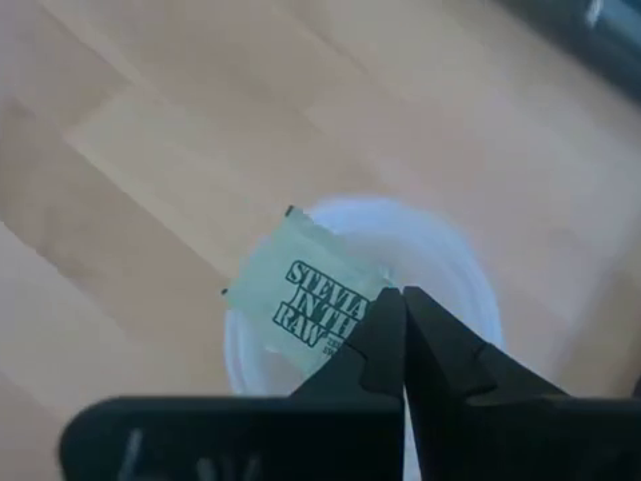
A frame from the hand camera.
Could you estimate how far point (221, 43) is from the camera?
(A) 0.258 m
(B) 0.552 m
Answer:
(A)
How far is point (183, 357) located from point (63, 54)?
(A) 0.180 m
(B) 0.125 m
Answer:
(A)
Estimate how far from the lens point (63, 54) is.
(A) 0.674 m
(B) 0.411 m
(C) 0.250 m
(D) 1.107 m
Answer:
(C)
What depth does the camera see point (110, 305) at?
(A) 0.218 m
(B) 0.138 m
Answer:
(A)
